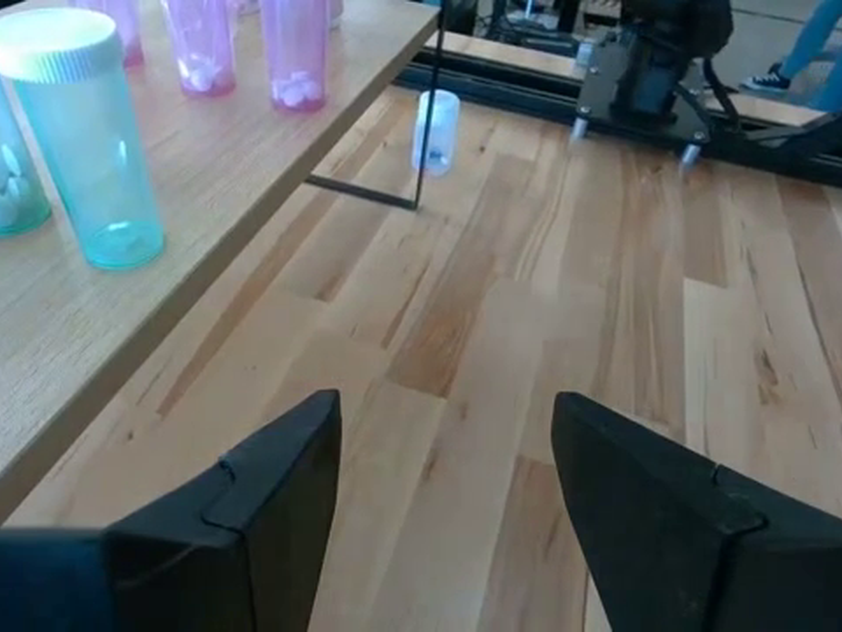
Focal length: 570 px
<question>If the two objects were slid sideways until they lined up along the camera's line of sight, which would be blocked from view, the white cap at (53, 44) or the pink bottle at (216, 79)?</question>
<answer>the pink bottle</answer>
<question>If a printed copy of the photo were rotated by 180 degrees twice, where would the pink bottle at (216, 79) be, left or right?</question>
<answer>left</answer>
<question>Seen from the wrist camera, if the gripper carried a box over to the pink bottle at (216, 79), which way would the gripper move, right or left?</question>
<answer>left</answer>
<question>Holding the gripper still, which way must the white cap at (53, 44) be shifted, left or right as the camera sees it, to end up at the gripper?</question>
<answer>right</answer>
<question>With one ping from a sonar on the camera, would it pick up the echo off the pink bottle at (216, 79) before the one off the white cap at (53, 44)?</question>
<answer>no</answer>
